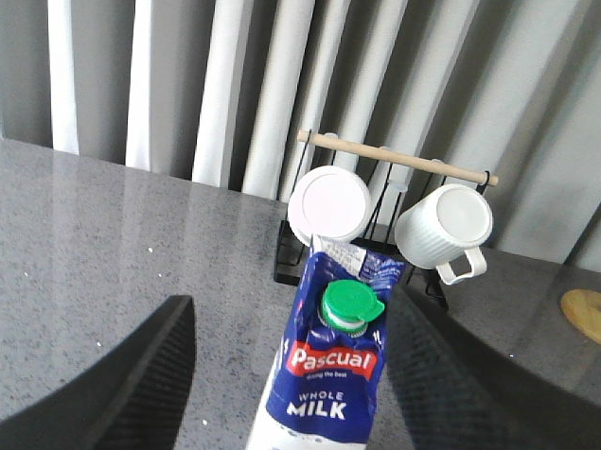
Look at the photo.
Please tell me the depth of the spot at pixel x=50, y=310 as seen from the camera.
472 mm

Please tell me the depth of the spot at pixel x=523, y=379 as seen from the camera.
76 mm

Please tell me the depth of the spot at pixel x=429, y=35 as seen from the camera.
626 mm

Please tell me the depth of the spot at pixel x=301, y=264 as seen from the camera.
623 mm

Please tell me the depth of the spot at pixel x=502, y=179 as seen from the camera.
749 mm

